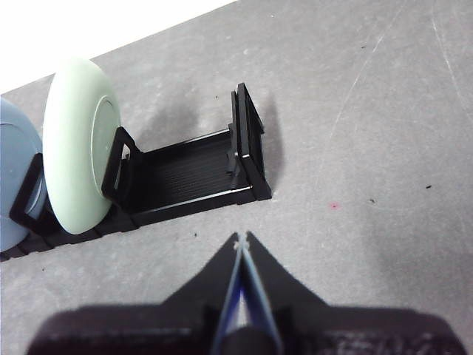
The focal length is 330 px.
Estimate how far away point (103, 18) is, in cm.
71.6
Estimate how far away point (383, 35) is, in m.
0.48
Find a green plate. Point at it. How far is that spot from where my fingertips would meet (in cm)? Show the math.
Where the fingertips would meet: at (242, 240), depth ≈ 13.4 cm
Green plate: at (78, 144), depth ≈ 31.2 cm
Forward = object depth − fingertip depth = 31.2 − 13.4 = 17.8 cm
Right of the fingertips ≈ -15.2 cm
Down from the fingertips ≈ -5.6 cm
Distance = √(forward² + right² + down²) = √(17.8² + (-15.2)² + (-5.6)²) = 24.1 cm
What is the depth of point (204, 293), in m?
0.08
